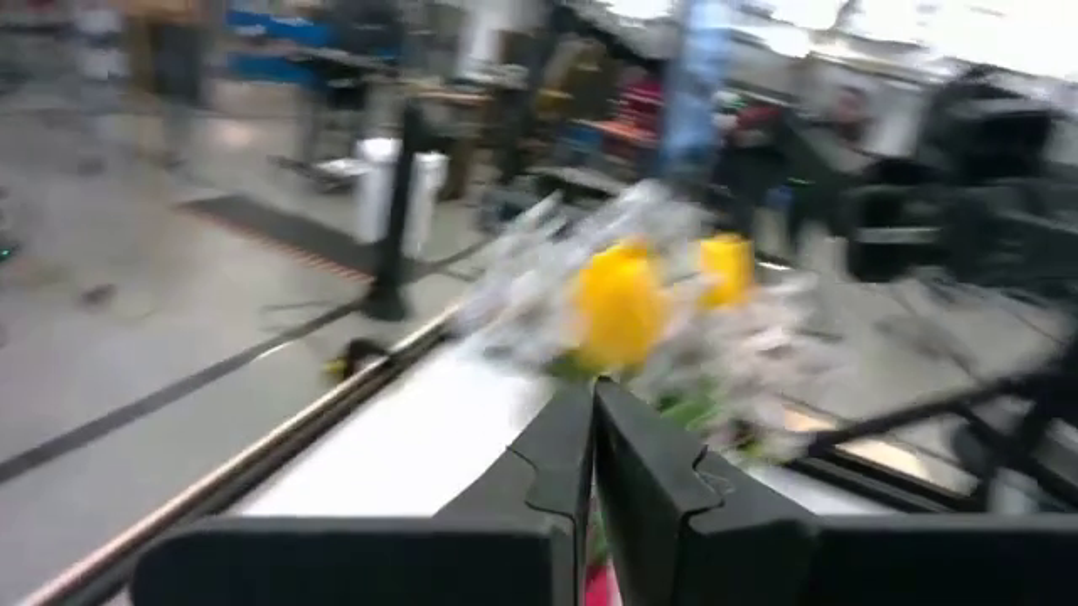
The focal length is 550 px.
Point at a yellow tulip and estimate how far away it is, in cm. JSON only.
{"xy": [619, 285], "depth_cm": 20.1}
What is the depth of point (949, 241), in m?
0.346
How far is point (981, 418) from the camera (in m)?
0.646
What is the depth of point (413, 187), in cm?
252.3
